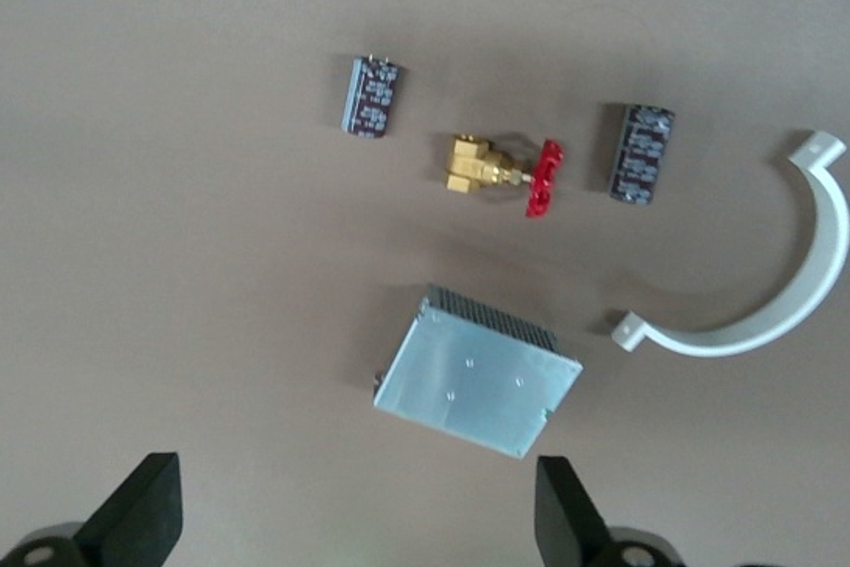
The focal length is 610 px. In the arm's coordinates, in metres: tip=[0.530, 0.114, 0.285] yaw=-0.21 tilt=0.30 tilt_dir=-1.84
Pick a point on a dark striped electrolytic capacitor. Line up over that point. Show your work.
Dark striped electrolytic capacitor: at (648, 125)
Where the gripper would land: (386, 194)
Gap right in the image ≈ 0.169 m
Gap up in the image ≈ 0.052 m
Image right, in the arm's axes = (cos(yaw), sin(yaw)) = (cos(-0.21), sin(-0.21)) = (0.978, -0.208)
Image up, in the arm's axes = (-sin(yaw), cos(yaw)) = (0.208, 0.978)
Move = gap right × image right + gap up × image up = 0.169 × (0.978, -0.208) + 0.052 × (0.208, 0.978) = (0.176, 0.016) m
Target = tip + move = (0.530, 0.114) + (0.176, 0.016) = (0.706, 0.130) m
Length of the move = √(0.176² + 0.016²) = 0.177 m
Lined up to begin with (within 0.02 m)? 0.177 ≥ 0.02, so no
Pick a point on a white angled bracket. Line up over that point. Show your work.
White angled bracket: at (807, 288)
Where the gripper would land: (386, 194)
Gap right in the image ≈ 0.308 m
Gap up in the image ≈ -0.071 m
Image right, in the arm's axes = (cos(yaw), sin(yaw)) = (cos(-0.21), sin(-0.21)) = (0.978, -0.208)
Image up, in the arm's axes = (-sin(yaw), cos(yaw)) = (0.208, 0.978)
Move = gap right × image right + gap up × image up = 0.308 × (0.978, -0.208) + (-0.071) × (0.208, 0.978) = (0.286, -0.134) m
Target = tip + move = (0.530, 0.114) + (0.286, -0.134) = (0.816, -0.020) m
Length of the move = √(0.286² + (-0.134)²) = 0.316 m
Lined up to begin with (within 0.02 m)? 0.316 ≥ 0.02, so no
